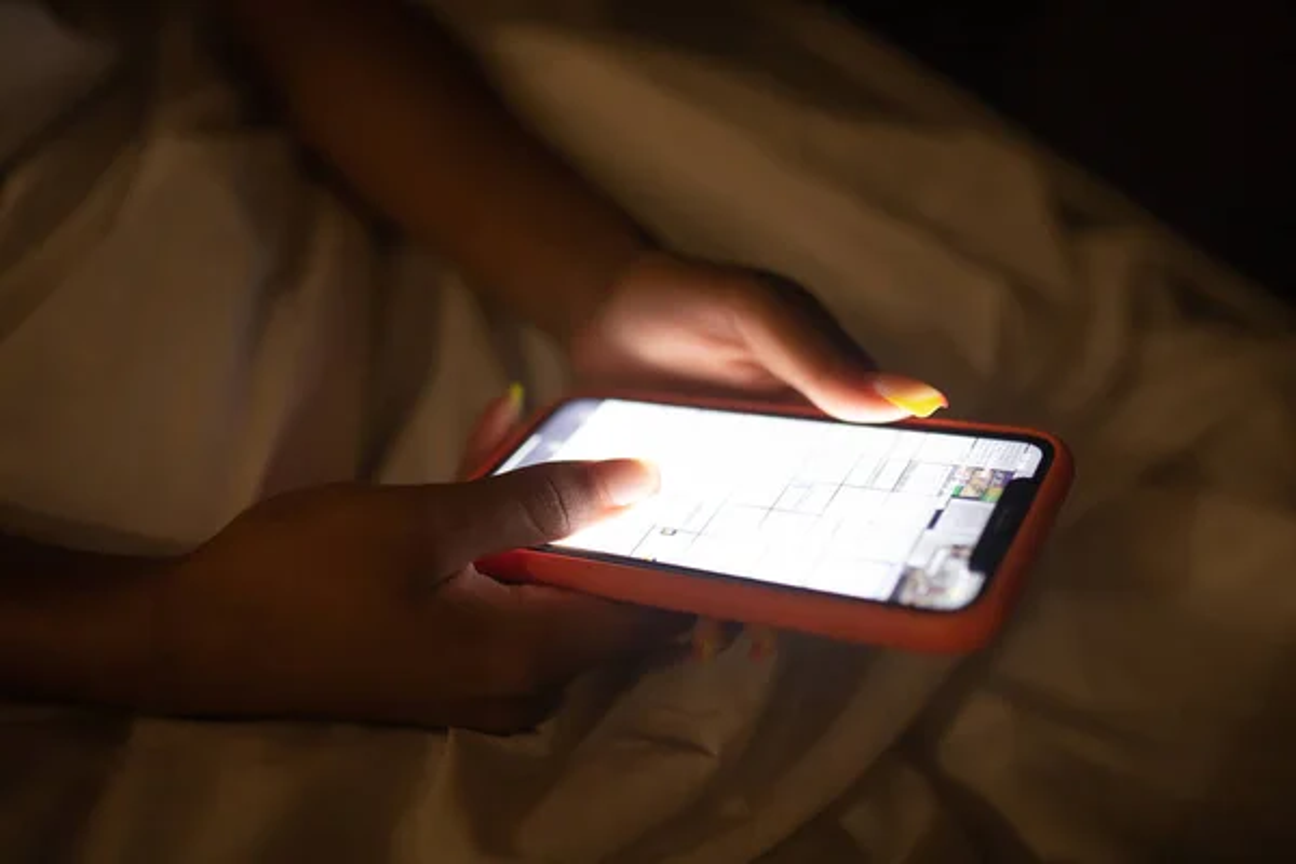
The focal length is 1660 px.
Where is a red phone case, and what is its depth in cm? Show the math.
Pixel: (795, 599)
Endpoints: (484, 560), (1024, 573)
Size in pixels = sqrt((1024 - 484)^2 + (573 - 560)^2) = 540 px
Real size ≈ 12.7 cm
Distance from the camera = focal length * real size / size in pixels = 1660 * 12.7 / 540 = 39.0 cm
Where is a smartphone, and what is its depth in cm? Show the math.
Pixel: (802, 517)
Endpoints: (482, 474), (1044, 534)
Size in pixels = sqrt((1044 - 482)^2 + (534 - 474)^2) = 565 px
Real size ≈ 14.2 cm
Distance from the camera = focal length * real size / size in pixels = 1660 * 14.2 / 565 = 41.7 cm
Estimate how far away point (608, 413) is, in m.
0.480
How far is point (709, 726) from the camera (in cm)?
39.2
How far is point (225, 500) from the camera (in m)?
0.451
